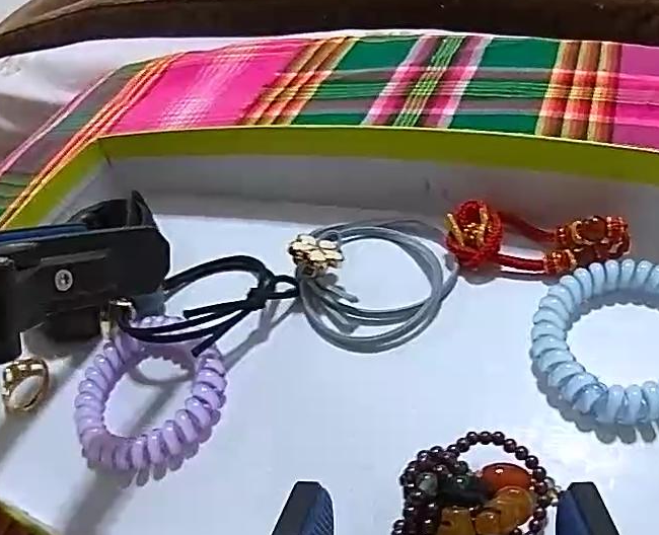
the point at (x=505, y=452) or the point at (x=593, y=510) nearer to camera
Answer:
The point at (x=593, y=510).
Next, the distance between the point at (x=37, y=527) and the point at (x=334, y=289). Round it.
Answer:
Approx. 11 cm.
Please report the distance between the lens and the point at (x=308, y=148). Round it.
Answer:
Approx. 22 cm.
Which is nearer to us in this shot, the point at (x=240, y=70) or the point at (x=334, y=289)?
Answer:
The point at (x=334, y=289).
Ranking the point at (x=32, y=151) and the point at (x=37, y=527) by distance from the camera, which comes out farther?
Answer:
The point at (x=32, y=151).
